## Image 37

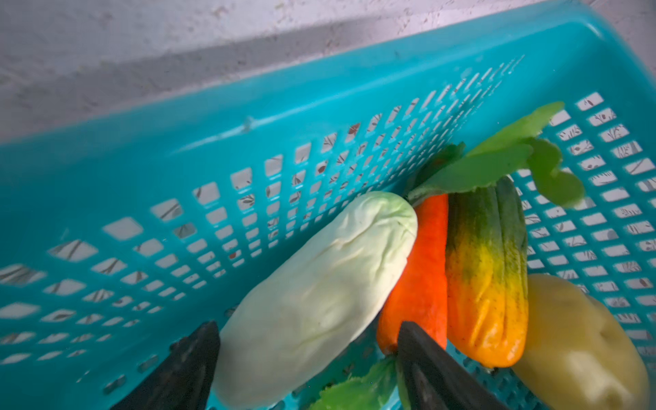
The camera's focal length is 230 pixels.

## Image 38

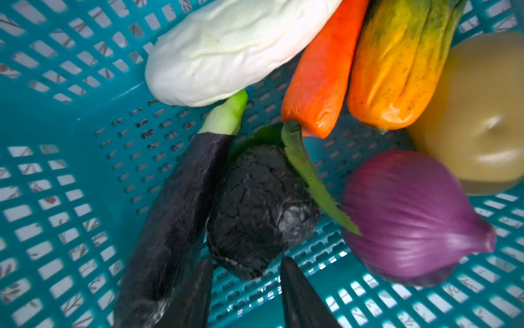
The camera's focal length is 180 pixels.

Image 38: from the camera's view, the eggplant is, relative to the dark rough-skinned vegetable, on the left.
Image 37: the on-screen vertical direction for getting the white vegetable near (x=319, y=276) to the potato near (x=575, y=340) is down
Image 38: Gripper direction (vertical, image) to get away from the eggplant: down.
